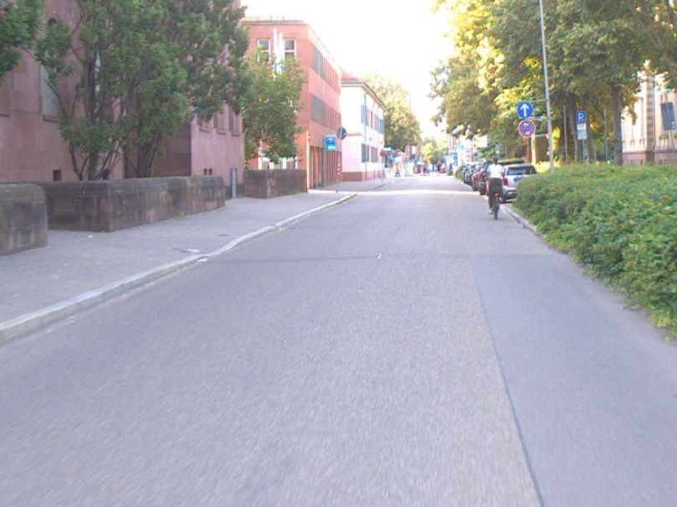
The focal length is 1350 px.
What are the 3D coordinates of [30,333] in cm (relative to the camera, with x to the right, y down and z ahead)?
(-302, 75, 1385)

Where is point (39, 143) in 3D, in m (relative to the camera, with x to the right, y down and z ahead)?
(-7.26, -2.57, 33.77)

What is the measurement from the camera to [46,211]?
24.0 meters

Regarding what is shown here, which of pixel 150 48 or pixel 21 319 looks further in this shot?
pixel 150 48

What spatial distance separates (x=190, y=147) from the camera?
43.3 meters

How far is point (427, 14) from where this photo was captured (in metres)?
71.3

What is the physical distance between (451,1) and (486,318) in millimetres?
55356

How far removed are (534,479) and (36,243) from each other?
1748 cm

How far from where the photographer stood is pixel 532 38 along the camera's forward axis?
5461 cm

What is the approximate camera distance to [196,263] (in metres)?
23.1

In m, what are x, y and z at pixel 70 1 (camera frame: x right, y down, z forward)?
(-7.10, -6.43, 36.59)

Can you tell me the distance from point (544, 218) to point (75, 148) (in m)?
11.3

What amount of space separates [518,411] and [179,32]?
94.0ft

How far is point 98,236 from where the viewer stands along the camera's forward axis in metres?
27.8

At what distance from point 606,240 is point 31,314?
7.03 metres

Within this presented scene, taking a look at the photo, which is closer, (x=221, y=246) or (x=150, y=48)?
(x=221, y=246)

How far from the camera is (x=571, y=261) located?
847 inches

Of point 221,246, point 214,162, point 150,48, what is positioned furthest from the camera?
point 214,162

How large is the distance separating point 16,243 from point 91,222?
21.3ft

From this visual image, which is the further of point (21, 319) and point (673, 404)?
point (21, 319)

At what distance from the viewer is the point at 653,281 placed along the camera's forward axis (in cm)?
1382

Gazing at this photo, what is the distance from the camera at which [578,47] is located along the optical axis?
153 ft

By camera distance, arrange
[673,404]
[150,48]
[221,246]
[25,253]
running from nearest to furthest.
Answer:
[673,404], [25,253], [221,246], [150,48]
